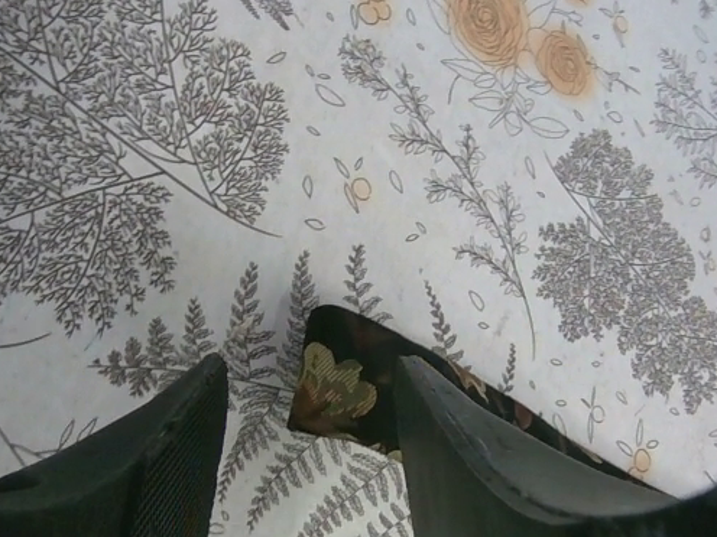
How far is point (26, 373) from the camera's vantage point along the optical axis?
0.500 feet

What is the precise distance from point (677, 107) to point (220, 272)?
230 millimetres

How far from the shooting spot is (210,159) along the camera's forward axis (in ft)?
0.600

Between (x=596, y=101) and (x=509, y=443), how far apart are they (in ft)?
0.715

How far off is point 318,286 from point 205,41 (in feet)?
0.269

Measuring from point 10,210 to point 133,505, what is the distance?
0.115m

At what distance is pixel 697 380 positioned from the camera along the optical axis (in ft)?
0.924

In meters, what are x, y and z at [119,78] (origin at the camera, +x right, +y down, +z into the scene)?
(-0.068, -0.054, 0.172)

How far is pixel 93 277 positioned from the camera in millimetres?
163

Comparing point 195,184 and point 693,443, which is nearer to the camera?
point 195,184

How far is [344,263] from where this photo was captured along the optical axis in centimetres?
20.1

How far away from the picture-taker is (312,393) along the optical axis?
176mm

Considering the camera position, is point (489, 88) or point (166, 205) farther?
point (489, 88)

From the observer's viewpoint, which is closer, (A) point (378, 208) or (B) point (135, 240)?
(B) point (135, 240)

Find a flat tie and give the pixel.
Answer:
(341, 387)

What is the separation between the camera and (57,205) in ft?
0.527

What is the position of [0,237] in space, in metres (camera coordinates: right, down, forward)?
(-0.091, -0.008, 0.153)

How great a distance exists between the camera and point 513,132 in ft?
0.799
